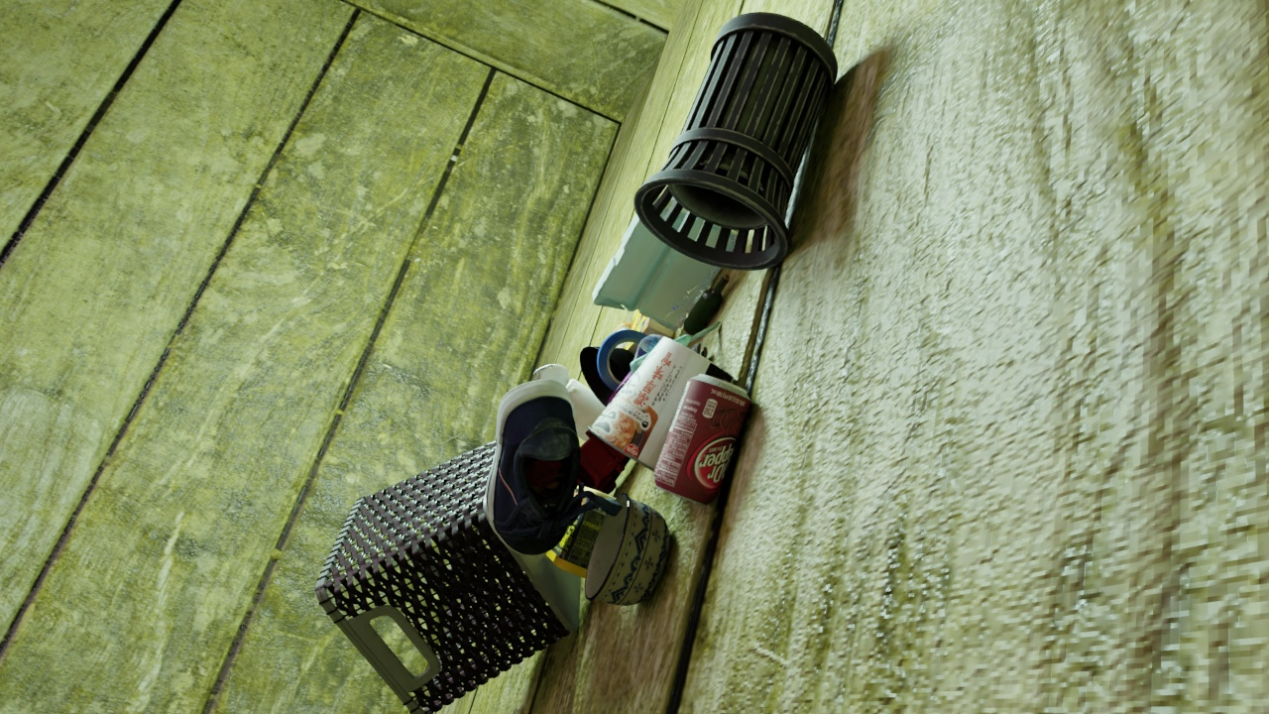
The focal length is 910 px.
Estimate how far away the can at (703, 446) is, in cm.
85.6
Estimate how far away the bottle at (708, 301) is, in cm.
111.6
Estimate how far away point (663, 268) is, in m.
1.168
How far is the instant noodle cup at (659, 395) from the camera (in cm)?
93.8
